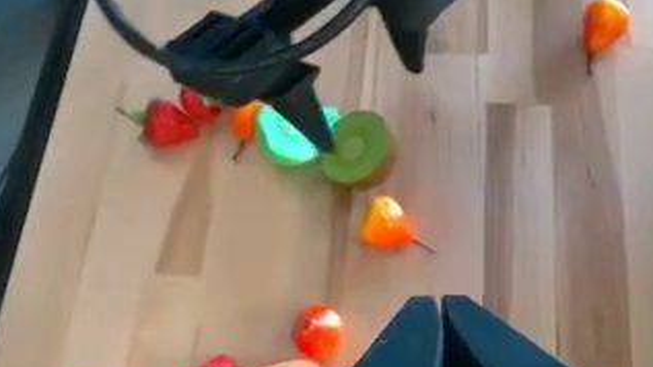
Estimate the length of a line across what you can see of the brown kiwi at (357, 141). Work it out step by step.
Physical size ≈ 4.8 cm
Edge pixels: (357, 112), (357, 186)
Size in the image = 186 - 112 = 74 px
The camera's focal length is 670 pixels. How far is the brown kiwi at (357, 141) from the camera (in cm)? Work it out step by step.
Distance = focal length * physical size / size in the image = 670 * 4.8 / 74 = 43.5 cm
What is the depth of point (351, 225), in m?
0.43
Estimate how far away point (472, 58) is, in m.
0.47
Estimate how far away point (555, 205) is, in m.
0.43
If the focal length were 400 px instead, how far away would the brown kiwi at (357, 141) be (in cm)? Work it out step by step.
Distance = focal length * physical size / size in the image = 400 * 4.8 / 74 = 25.9 cm
